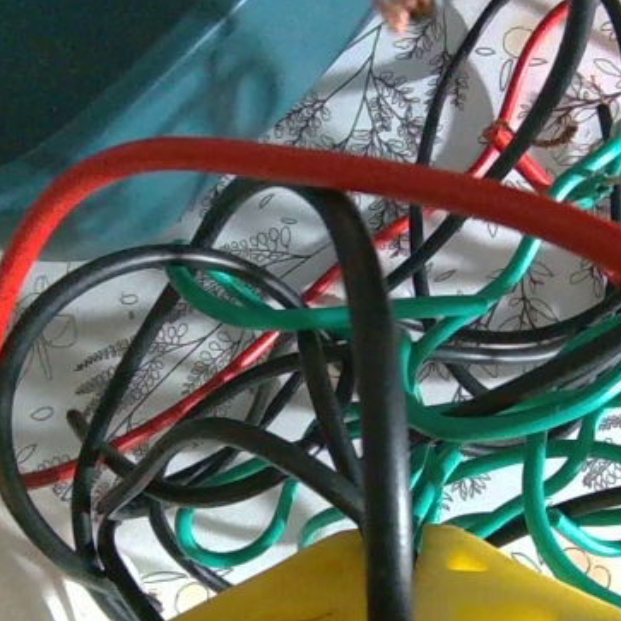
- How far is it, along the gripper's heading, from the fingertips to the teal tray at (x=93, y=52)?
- 11.8 centimetres
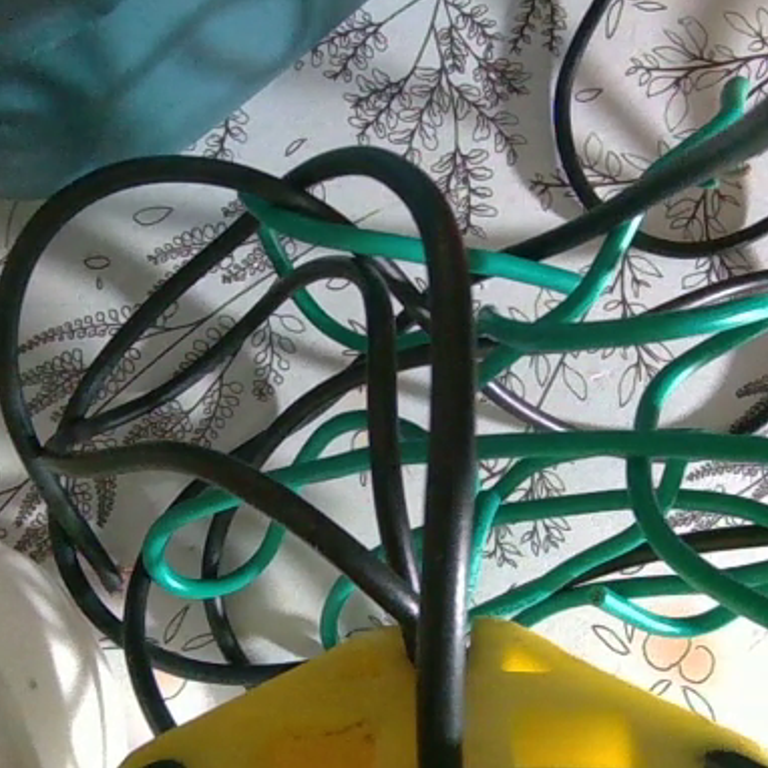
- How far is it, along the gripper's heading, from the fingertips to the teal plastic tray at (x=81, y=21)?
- 2.8 centimetres
